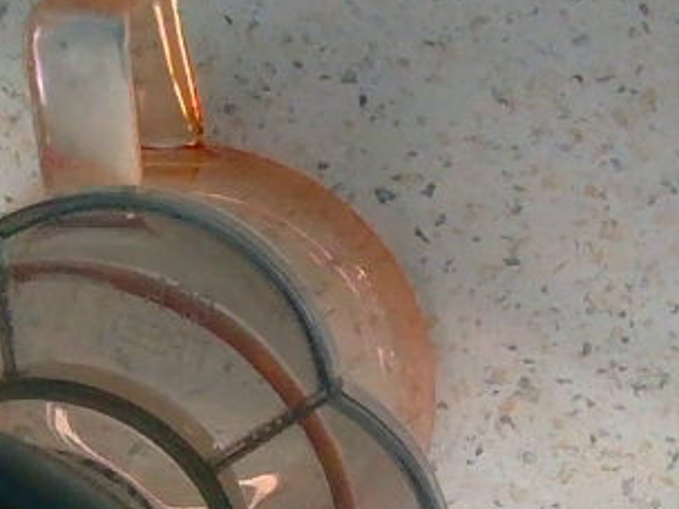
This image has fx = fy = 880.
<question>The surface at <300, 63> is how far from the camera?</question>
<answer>About 189 mm</answer>
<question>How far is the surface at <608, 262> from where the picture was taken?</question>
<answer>About 192 mm</answer>
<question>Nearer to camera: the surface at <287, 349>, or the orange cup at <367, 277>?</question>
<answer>The surface at <287, 349></answer>
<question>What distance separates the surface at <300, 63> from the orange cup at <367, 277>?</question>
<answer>About 49 mm</answer>
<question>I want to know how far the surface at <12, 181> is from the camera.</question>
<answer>About 194 mm</answer>
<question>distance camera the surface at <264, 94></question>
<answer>About 190 mm</answer>
